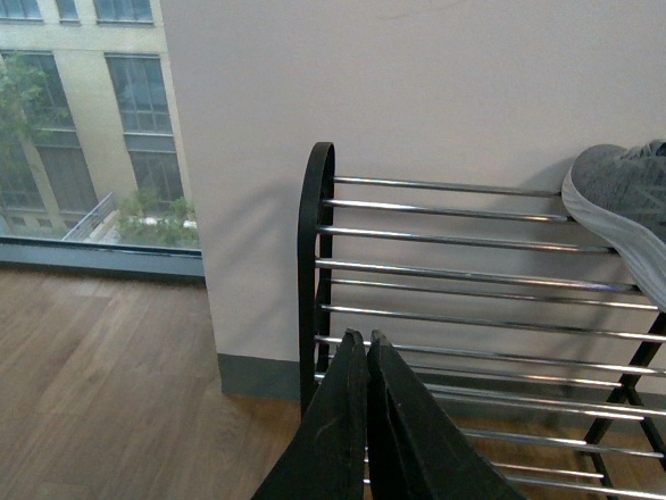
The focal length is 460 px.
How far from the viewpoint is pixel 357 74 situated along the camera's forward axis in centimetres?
50.5

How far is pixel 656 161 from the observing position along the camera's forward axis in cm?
40.3

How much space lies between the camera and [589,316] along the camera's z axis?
0.629 metres

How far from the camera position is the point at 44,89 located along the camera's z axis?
1002 mm

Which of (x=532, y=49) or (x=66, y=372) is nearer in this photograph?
(x=532, y=49)

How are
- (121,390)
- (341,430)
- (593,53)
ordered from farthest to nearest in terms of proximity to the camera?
(121,390) → (593,53) → (341,430)

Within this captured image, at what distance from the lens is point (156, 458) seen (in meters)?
0.767

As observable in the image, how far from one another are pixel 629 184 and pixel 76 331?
43.37 inches

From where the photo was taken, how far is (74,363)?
3.134ft

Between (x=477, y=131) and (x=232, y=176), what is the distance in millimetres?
310

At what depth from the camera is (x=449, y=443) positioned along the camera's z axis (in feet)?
0.219

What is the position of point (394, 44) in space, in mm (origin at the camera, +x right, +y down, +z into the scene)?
(66, -219, 484)

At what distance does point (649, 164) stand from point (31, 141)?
125.1 cm

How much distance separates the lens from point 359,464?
67 mm

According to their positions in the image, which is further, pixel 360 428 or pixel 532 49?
pixel 532 49

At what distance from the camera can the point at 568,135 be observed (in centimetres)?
51.4

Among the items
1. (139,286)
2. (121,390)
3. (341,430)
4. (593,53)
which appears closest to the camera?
(341,430)

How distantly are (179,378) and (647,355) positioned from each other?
0.810 metres

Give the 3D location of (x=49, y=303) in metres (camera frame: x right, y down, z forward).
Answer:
(-0.721, 0.137, 1.126)

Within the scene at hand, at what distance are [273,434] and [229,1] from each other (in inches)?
26.79

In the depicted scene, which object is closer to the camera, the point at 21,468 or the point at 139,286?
the point at 21,468

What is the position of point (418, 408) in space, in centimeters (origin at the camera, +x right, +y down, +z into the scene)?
(1.4, 2.6, 7.3)

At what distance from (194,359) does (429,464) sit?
38.77 inches
